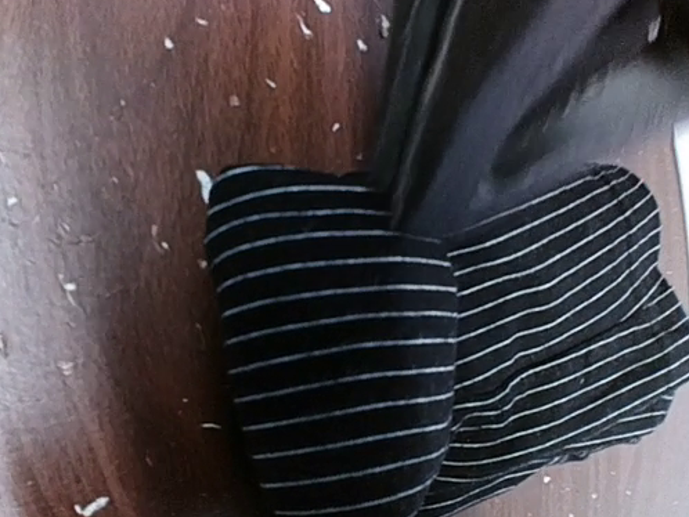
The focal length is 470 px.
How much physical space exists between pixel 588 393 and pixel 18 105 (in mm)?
158

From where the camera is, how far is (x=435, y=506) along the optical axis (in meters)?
0.112

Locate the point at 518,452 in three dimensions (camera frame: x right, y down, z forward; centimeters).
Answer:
(4.8, 5.4, 11.6)

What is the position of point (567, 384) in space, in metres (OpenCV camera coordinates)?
(0.062, 0.035, 0.118)

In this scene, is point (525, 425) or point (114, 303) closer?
point (114, 303)

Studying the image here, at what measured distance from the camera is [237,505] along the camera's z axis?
0.325 feet

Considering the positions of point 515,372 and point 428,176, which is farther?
point 515,372

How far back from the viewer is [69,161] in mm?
82

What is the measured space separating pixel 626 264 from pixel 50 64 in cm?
16.4

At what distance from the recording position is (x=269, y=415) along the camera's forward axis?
7.4 centimetres

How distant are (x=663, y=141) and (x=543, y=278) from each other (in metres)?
0.160

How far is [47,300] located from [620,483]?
0.807ft

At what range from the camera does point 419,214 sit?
0.073 meters

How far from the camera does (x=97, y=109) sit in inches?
3.33

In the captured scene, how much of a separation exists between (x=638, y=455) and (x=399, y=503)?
7.95 inches

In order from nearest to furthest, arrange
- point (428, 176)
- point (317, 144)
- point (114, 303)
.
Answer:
point (428, 176) < point (114, 303) < point (317, 144)

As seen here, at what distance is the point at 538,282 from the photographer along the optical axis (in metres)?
0.121

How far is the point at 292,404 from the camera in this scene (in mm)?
74

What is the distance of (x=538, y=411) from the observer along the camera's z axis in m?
0.116

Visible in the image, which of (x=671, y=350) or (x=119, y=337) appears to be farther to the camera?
(x=671, y=350)

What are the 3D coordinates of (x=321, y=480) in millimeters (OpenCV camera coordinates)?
(-4, 35, 70)

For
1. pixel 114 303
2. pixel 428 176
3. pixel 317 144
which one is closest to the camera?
pixel 428 176

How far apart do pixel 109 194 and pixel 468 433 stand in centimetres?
10.3
